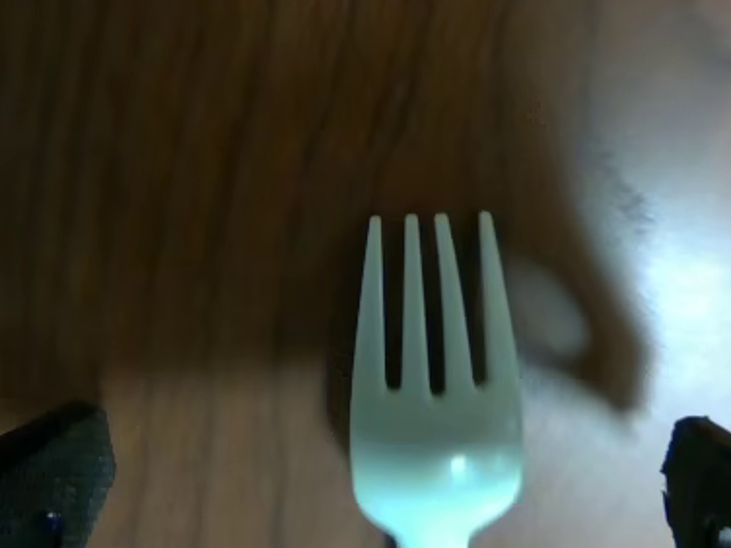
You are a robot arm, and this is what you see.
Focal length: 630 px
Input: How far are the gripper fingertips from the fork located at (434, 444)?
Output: About 11mm.
